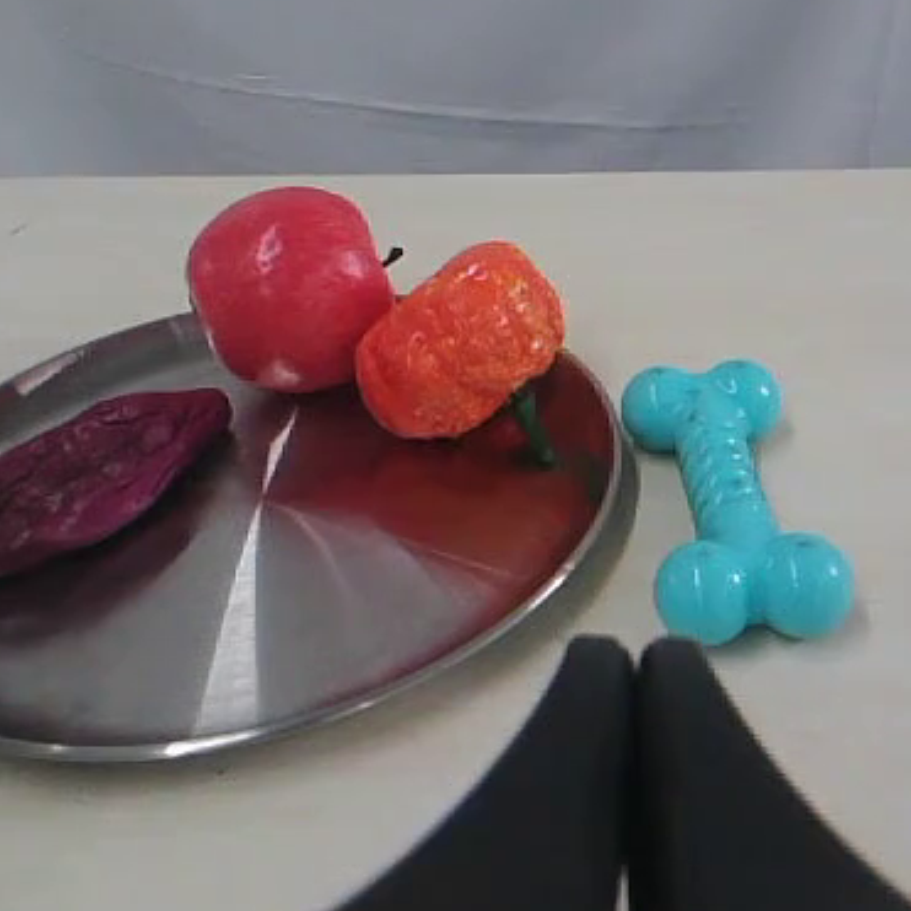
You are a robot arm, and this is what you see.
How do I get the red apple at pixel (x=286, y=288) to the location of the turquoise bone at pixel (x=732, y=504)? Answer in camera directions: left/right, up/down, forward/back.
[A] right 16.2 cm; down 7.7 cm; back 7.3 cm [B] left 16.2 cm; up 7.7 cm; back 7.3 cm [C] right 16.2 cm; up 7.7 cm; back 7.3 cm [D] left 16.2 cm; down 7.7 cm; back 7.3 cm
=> [A] right 16.2 cm; down 7.7 cm; back 7.3 cm
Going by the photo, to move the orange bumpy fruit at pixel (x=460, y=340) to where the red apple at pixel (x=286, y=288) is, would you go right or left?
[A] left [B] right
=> [A] left
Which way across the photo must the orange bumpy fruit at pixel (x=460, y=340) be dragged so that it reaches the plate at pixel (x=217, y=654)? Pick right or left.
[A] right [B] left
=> [B] left
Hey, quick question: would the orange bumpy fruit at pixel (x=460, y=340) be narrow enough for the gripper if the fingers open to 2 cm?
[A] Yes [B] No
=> [B] No
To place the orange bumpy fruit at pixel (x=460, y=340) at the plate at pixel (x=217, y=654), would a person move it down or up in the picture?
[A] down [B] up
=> [A] down
